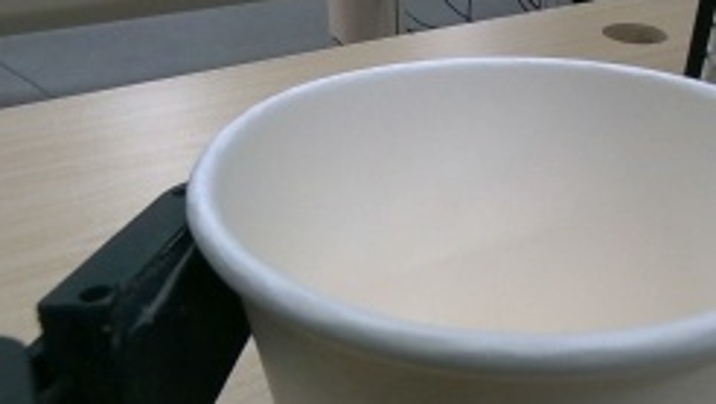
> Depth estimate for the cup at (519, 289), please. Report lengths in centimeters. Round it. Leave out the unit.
12
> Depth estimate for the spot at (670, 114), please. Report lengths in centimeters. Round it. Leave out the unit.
9
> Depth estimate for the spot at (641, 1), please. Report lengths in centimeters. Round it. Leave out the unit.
50
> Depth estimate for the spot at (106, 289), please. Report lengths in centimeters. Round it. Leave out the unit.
7
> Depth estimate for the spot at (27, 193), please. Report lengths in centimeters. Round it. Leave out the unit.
30
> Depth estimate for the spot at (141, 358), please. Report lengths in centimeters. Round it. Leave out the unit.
7
